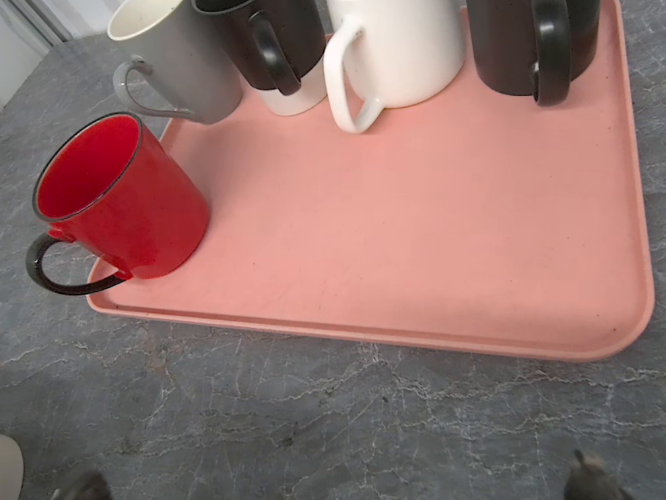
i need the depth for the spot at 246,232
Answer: 13.5 in
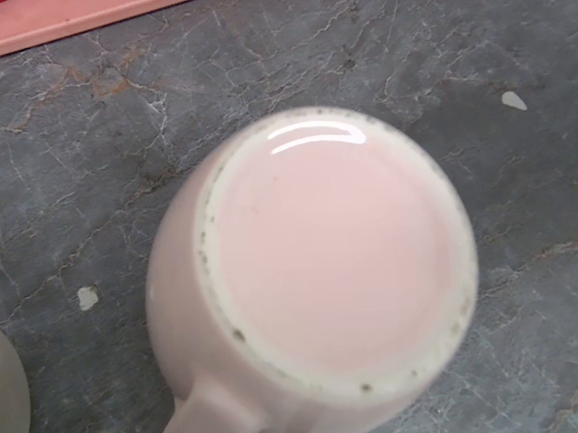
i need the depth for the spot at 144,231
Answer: 7.0 in
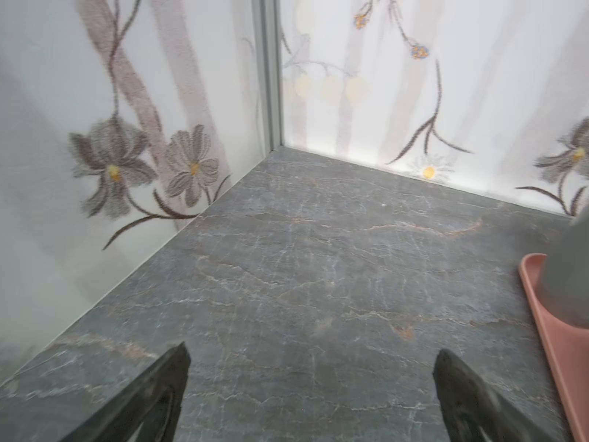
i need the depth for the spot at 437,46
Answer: 13.5 in
